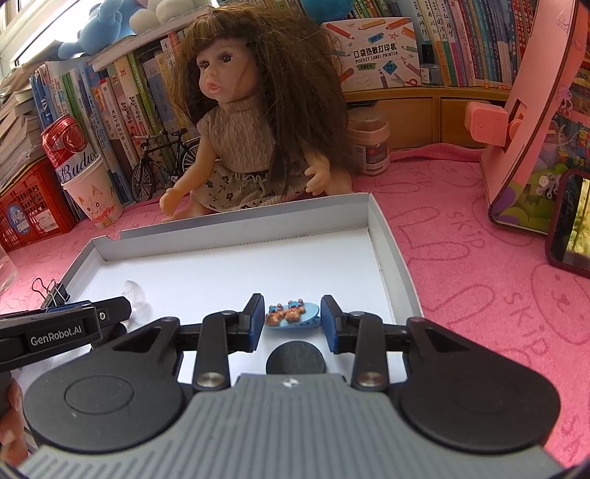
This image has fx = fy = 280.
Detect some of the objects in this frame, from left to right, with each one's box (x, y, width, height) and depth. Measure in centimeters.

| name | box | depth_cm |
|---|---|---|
| paper cup | [62, 155, 61, 74] | 31.7 |
| toy bicycle | [131, 128, 69, 75] | 38.0 |
| doll | [160, 4, 196, 217] | 23.2 |
| pink plastic jar | [347, 107, 43, 68] | 28.1 |

